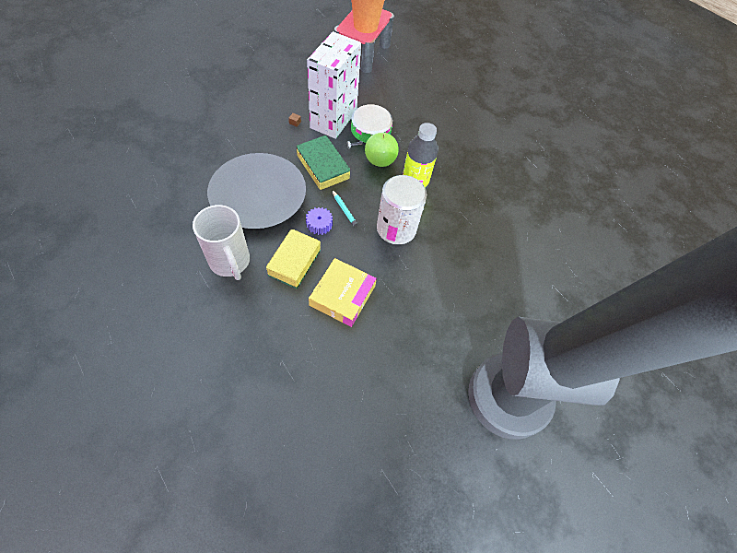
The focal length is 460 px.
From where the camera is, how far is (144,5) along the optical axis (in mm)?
1118

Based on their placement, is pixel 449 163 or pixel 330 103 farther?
pixel 449 163

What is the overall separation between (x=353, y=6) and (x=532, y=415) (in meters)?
0.872

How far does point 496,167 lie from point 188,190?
0.610 meters

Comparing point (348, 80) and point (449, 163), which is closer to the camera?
point (348, 80)

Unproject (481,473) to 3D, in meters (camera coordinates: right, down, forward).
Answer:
(0.161, 0.281, 0.658)

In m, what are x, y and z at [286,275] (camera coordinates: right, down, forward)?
(-0.135, -0.002, 0.753)

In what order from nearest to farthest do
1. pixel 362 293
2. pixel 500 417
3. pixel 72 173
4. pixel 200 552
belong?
pixel 200 552 < pixel 500 417 < pixel 362 293 < pixel 72 173

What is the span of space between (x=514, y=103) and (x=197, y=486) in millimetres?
980

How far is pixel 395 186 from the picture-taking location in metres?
0.761

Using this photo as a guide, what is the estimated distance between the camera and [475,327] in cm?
76.8

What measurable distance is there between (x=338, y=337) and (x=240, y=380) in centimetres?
16.2

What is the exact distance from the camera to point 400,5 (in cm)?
120.4

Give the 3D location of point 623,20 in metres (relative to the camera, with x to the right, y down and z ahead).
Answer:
(0.692, -0.694, 1.249)

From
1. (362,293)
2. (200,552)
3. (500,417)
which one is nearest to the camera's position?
(200,552)

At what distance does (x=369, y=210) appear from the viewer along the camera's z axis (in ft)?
2.854

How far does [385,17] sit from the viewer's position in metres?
1.044

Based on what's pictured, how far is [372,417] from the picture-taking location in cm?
68.3

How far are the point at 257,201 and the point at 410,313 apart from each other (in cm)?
35.3

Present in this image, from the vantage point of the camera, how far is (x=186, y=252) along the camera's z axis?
2.607 ft

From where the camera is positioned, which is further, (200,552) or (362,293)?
(362,293)

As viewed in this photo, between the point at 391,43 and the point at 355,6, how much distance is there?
0.579ft

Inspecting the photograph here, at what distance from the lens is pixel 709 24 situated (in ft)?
4.179
